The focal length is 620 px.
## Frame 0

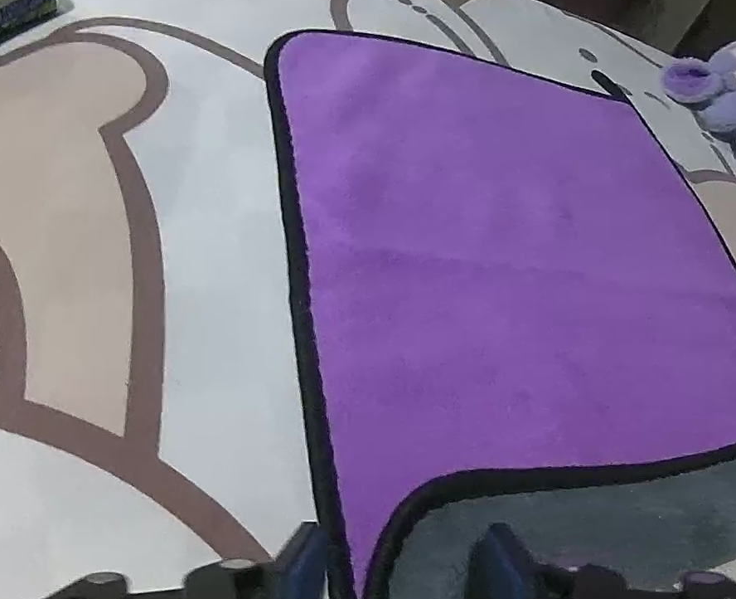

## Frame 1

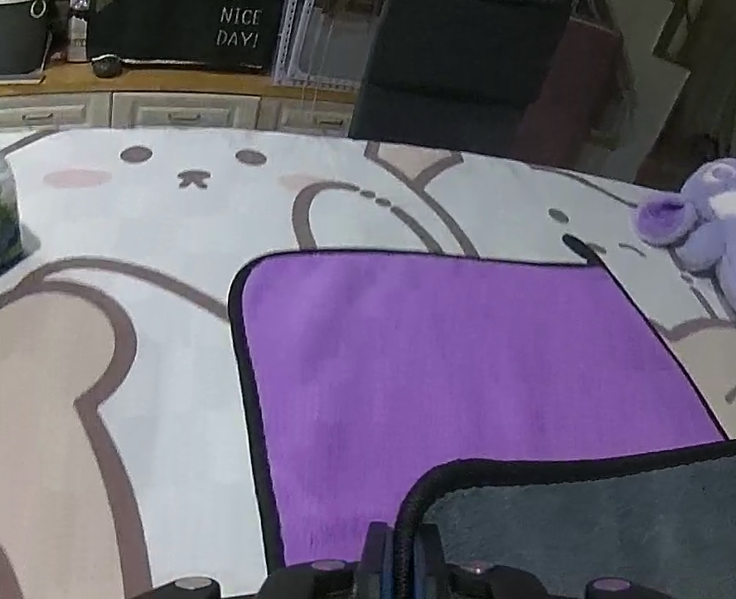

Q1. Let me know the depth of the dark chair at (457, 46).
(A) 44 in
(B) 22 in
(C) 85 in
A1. (A) 44 in

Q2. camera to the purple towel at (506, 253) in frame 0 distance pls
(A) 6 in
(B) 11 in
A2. (B) 11 in

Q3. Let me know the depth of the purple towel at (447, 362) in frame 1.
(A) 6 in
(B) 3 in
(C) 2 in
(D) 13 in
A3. (D) 13 in

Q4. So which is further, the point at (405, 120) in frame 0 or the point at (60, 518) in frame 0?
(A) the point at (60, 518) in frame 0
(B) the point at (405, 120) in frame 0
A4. (B) the point at (405, 120) in frame 0

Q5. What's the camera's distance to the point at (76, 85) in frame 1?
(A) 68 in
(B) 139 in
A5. (A) 68 in

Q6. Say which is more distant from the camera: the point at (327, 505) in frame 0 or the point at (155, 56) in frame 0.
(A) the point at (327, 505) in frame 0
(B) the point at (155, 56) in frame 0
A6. (B) the point at (155, 56) in frame 0

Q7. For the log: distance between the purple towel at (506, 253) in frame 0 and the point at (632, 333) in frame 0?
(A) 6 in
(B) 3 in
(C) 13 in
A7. (B) 3 in

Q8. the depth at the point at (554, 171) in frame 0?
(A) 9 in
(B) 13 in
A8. (B) 13 in

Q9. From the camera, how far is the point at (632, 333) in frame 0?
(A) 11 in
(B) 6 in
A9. (A) 11 in

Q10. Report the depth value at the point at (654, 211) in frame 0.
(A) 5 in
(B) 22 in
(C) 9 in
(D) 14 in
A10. (D) 14 in

